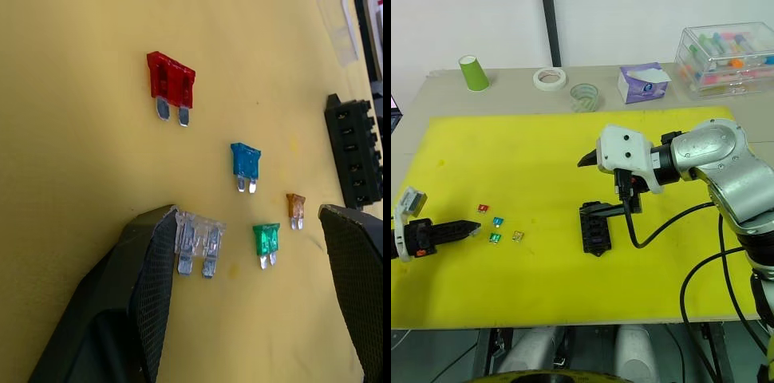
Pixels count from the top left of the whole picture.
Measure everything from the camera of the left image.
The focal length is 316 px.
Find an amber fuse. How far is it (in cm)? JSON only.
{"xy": [295, 207], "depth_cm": 17.5}
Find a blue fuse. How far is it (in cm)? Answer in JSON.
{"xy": [245, 162], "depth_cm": 13.6}
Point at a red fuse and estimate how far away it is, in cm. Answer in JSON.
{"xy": [170, 81], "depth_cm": 10.2}
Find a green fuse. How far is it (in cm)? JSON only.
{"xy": [265, 237], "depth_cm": 14.0}
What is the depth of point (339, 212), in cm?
8.6
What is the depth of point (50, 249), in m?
0.066
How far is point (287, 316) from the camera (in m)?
0.148
